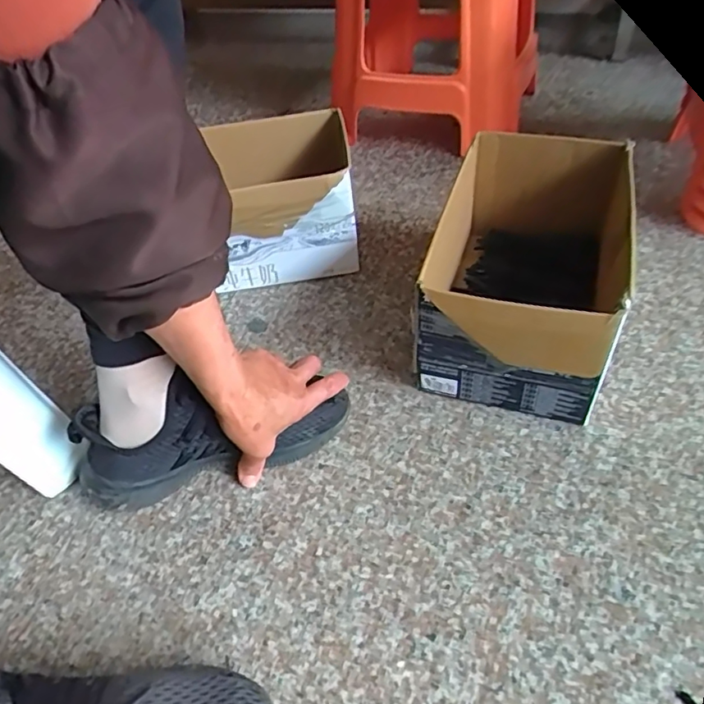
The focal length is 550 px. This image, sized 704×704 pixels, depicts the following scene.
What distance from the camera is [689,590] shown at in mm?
407

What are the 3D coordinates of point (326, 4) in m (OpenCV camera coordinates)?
(-0.050, -0.694, 1.102)

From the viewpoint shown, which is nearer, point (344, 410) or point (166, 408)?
point (166, 408)

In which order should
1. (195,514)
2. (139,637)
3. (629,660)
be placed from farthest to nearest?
1. (195,514)
2. (139,637)
3. (629,660)

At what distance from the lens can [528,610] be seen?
1.344 ft

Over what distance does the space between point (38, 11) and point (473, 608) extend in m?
0.44

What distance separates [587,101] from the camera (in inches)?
36.35

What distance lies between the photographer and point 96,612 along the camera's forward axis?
1.441ft

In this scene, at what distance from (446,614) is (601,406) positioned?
9.70 inches

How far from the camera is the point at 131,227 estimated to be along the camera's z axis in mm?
294

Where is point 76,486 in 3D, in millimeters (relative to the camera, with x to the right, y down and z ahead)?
(-258, 126, 517)

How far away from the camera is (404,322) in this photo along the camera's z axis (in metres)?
0.63

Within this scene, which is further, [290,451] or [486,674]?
[290,451]

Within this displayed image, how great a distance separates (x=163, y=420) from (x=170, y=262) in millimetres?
169

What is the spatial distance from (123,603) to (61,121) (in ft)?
1.21

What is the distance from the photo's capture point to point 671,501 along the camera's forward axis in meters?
0.46

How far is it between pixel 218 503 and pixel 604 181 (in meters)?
0.53

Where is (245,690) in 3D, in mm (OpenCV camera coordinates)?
(-67, 214, 348)

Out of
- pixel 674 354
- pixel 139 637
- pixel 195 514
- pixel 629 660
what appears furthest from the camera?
pixel 674 354

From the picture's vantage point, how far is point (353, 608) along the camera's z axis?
424 mm

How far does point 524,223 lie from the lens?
2.259 ft

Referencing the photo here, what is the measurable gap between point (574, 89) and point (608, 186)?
0.41 metres

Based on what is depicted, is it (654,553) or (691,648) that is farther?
(654,553)
